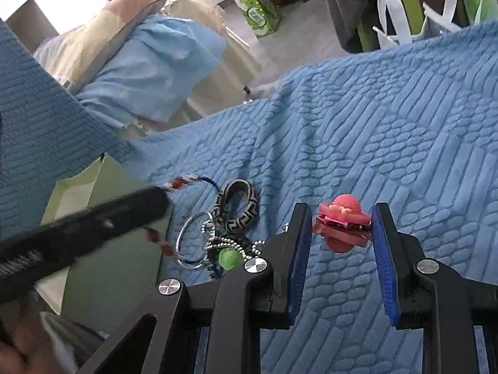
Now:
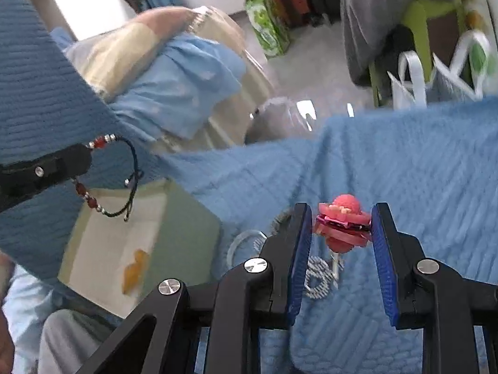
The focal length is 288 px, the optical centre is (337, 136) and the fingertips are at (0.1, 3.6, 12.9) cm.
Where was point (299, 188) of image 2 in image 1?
[250, 154]
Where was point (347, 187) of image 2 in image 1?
[306, 146]
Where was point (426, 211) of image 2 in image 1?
[410, 169]
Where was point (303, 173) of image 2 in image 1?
[256, 136]
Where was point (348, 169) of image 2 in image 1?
[309, 125]
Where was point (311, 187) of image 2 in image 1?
[262, 151]
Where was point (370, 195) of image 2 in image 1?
[336, 153]
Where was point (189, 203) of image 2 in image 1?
[135, 183]
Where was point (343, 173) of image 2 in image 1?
[303, 131]
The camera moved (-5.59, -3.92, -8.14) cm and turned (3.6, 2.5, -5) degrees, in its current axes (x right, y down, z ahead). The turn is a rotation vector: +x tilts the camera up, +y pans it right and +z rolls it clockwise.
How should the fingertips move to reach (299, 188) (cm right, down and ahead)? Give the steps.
Same point in image 1: (250, 154)
Lens distortion: small
With the camera's turn undone = (250, 154) rotated by (-3.6, -2.5, 5) degrees = (234, 164)
Shift in x = 234 − 299 = -65 px
Pixels from centre = 234 − 337 = -103 px
Depth = (focal length × move right − pixels from centre × move ahead) ÷ shift = (288 × (-5.59) − (-103) × (-8.14)) ÷ (-65) = (-1609.92 − 838.42) ÷ (-65) = -2448.34 ÷ (-65) = 37.7 cm
Right of the camera = (x − centre x) × depth ÷ focal length = (299 − 337) × 37.7 ÷ 288 = -5.0 cm
Down from the camera = (y − centre y) × depth ÷ focal length = (188 − 136) × 37.7 ÷ 288 = 6.8 cm
From the fingertips = (right, down, depth) − fingertips = (-5.0, 6.8, 37.7) − (0.1, 3.6, 12.9) = (-5.1, 3.2, 24.8) cm
Between the fingers? no
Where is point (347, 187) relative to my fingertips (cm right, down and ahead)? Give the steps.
Same point in image 1: (306, 146)
Lens distortion: small
With the camera's turn undone = (306, 146) rotated by (-3.6, -2.5, 5) degrees = (292, 161)
Shift in x = 292 − 347 = -55 px
Pixels from centre = 292 − 337 = -45 px
Depth = (focal length × move right − pixels from centre × move ahead) ÷ shift = (288 × (-5.59) − (-45) × (-8.14)) ÷ (-55) = (-1609.92 − 366.3) ÷ (-55) = -1976.22 ÷ (-55) = 35.9 cm
Right of the camera = (x − centre x) × depth ÷ focal length = (347 − 337) × 35.9 ÷ 288 = 1.2 cm
Down from the camera = (y − centre y) × depth ÷ focal length = (187 − 136) × 35.9 ÷ 288 = 6.4 cm
From the fingertips = (right, down, depth) − fingertips = (1.2, 6.4, 35.9) − (0.1, 3.6, 12.9) = (1.1, 2.8, 23.0) cm
Between the fingers? no
